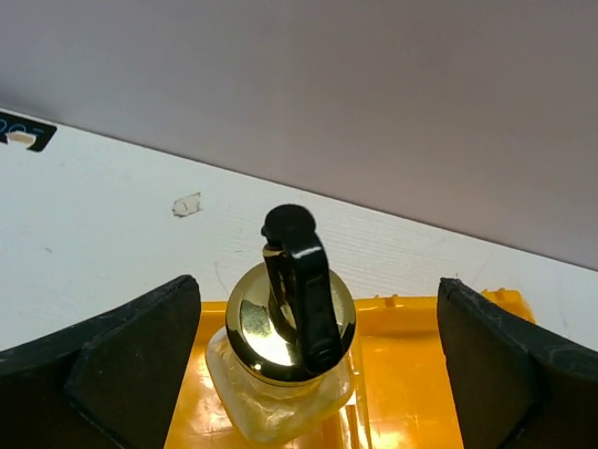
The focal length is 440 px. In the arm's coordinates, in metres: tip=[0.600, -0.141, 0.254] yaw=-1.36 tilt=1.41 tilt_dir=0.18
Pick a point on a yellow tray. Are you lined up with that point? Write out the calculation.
Yellow tray: at (392, 442)
Going straight down, the gripper lands at: (276, 398)
Gap right in the image ≈ 0.093 m
Gap up in the image ≈ -0.032 m
Image right, in the arm's axes = (cos(yaw), sin(yaw)) = (cos(-1.36), sin(-1.36)) = (0.209, -0.978)
Image up, in the arm's axes = (-sin(yaw), cos(yaw)) = (0.978, 0.209)
Move = gap right · image right + gap up · image up = 0.093 · (0.209, -0.978) + (-0.032) · (0.978, 0.209) = (-0.012, -0.098) m
Target = tip + move = (0.600, -0.141) + (-0.012, -0.098) = (0.588, -0.239) m
Distance to move = √((-0.012)² + (-0.098)²) = 0.099 m
Lined up (within 0.02 m)? 0.099 ≥ 0.02, so no
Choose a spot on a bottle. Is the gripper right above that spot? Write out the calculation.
Bottle: at (277, 359)
Going straight down, the gripper lands at: (276, 398)
Gap right in the image ≈ -0.012 m
Gap up in the image ≈ -0.032 m, after correcting for the viewing angle (in raw pixels, the point is above the landing spot)
Image right, in the arm's axes = (cos(yaw), sin(yaw)) = (cos(-1.36), sin(-1.36)) = (0.209, -0.978)
Image up, in the arm's axes = (-sin(yaw), cos(yaw)) = (0.978, 0.209)
Move = gap right · image right + gap up · image up = -0.012 · (0.209, -0.978) + (-0.032) · (0.978, 0.209) = (-0.034, 0.005) m
Target = tip + move = (0.600, -0.141) + (-0.034, 0.005) = (0.566, -0.136) m
Distance to move = √((-0.034)² + 0.005²) = 0.034 m
Lined up (within 0.02 m)? 0.034 ≥ 0.02, so no
